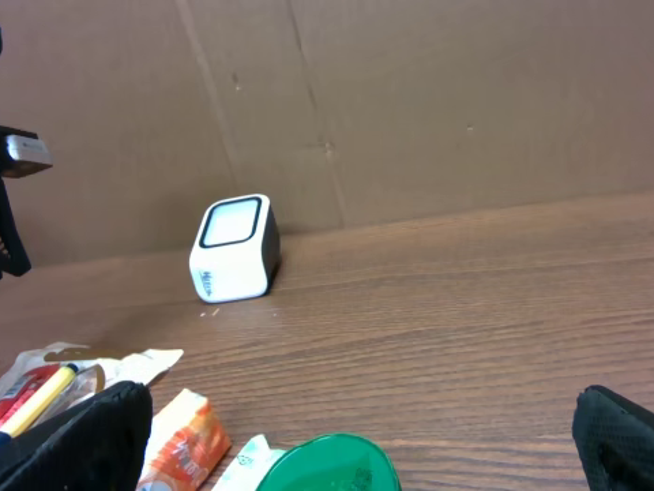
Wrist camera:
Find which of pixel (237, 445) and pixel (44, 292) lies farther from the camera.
Between pixel (237, 445) and pixel (44, 292), the more distant from the lens is pixel (44, 292).
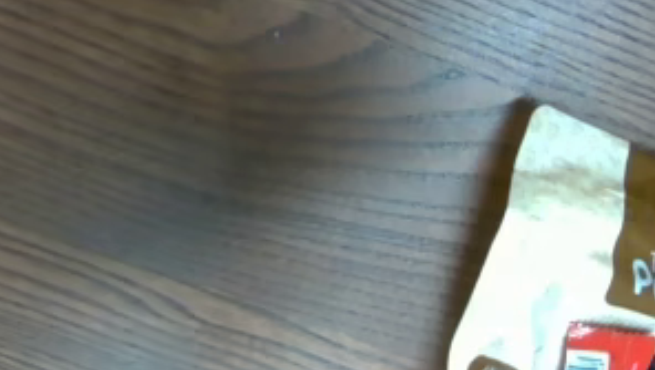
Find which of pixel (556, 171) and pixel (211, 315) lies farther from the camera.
Between pixel (556, 171) and pixel (211, 315), the more distant from the lens is pixel (211, 315).
